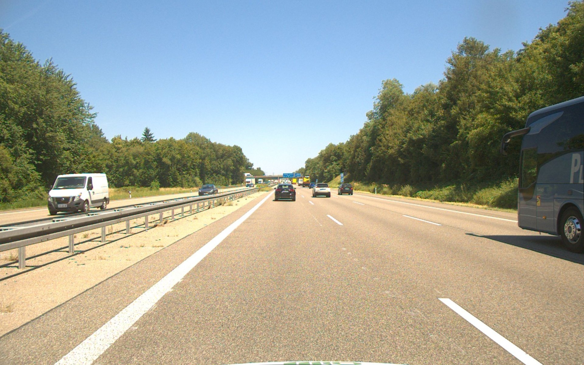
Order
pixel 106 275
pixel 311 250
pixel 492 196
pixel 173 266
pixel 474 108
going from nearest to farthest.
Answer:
pixel 106 275 < pixel 173 266 < pixel 311 250 < pixel 492 196 < pixel 474 108

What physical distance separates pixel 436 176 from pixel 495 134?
16.6 meters

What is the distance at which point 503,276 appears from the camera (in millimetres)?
8350

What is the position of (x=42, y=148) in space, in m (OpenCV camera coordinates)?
(-28.81, -3.32, 55.67)

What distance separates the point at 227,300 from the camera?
21.5 ft

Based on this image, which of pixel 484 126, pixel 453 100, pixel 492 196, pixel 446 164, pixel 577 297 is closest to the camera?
pixel 577 297

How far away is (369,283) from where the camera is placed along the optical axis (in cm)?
774

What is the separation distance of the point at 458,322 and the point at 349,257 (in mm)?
4923

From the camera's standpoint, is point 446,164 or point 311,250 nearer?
point 311,250

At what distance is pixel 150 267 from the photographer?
9.08 m

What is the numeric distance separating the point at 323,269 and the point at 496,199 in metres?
29.0

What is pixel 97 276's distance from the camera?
8278 mm

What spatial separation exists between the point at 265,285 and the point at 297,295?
0.87 m

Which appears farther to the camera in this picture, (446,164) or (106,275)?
(446,164)

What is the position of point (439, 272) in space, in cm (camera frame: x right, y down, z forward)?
(253, 157, 872)

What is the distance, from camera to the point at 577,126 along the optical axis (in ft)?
36.6

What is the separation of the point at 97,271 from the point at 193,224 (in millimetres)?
10154

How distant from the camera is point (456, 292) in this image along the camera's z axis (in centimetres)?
718

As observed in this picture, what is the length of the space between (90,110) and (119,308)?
70786 mm

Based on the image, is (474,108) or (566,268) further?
(474,108)

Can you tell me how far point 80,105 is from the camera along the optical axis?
2591 inches

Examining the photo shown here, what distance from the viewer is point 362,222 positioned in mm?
20352

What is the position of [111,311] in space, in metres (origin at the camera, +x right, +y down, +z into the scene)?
(-2.29, 1.56, 6.07)
